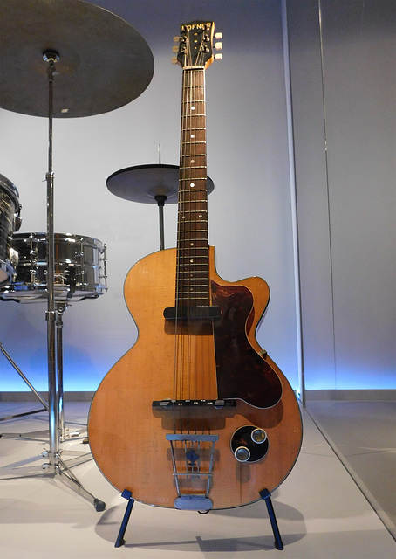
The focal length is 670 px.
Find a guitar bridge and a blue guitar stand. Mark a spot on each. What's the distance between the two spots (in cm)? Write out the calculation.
Guitar bridge: pixel (193, 403), depth: about 129.4 cm
Blue guitar stand: pixel (262, 494), depth: about 126.3 cm
Offset in the image plane: about 21.0 cm
Depth offset = 129.4 - 126.3 = 3.1 cm
Distance = sqrt(offset in the image plane^2 + depth offset^2) = sqrt(21.0^2 + 3.1^2) = 21.2 cm
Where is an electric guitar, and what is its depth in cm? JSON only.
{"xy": [193, 357], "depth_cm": 133.6}
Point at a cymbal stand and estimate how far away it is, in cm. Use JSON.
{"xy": [50, 285], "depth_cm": 170.8}
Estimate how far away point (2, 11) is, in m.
1.45
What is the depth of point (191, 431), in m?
1.29
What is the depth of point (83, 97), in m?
1.78
